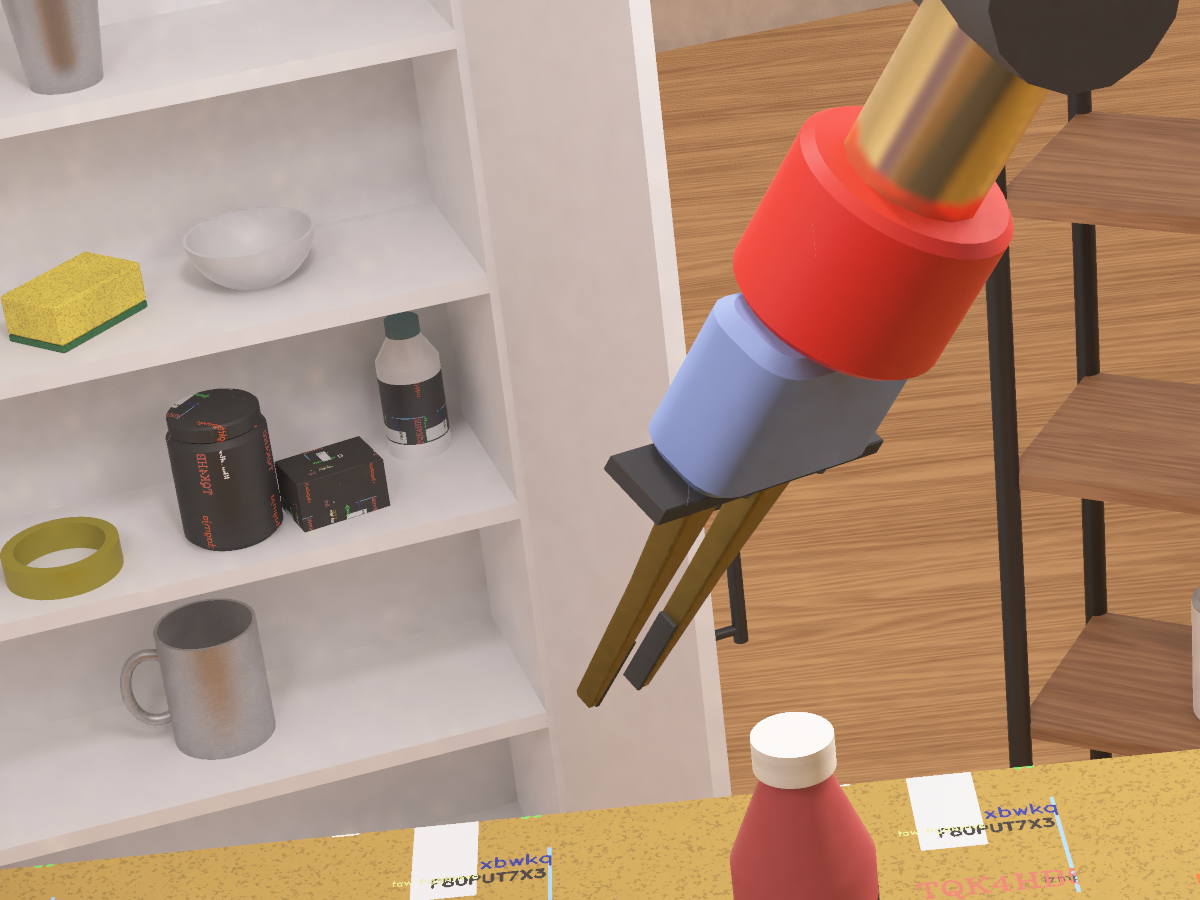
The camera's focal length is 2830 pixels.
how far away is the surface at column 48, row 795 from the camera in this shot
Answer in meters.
2.40
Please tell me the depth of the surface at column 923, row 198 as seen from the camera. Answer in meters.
0.75
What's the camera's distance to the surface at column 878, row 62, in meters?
4.50
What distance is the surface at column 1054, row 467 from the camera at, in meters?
2.20
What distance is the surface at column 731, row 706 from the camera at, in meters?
2.83
